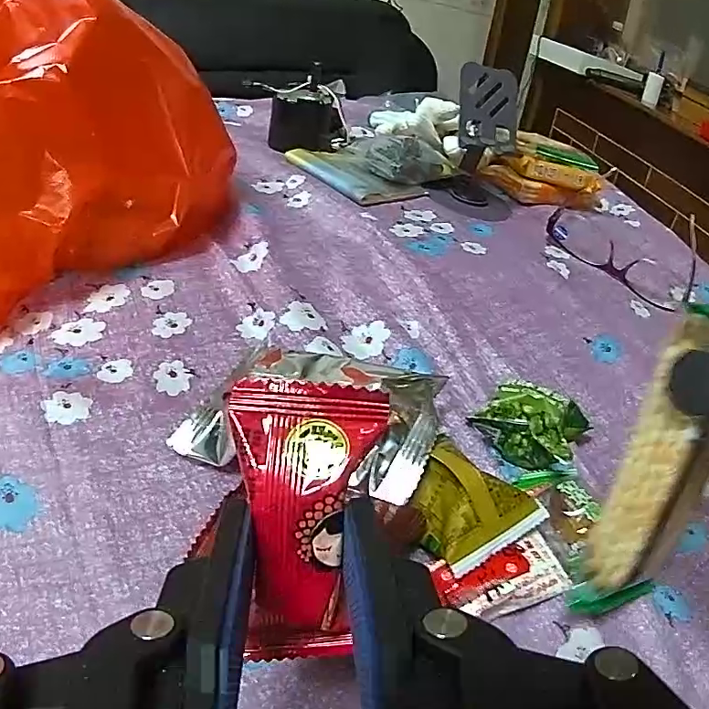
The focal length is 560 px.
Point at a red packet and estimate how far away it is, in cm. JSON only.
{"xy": [303, 439], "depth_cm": 12.2}
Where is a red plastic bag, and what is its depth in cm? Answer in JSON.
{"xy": [39, 133], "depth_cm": 23.1}
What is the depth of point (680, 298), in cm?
38.6
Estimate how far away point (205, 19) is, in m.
1.24
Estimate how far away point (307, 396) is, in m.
0.13
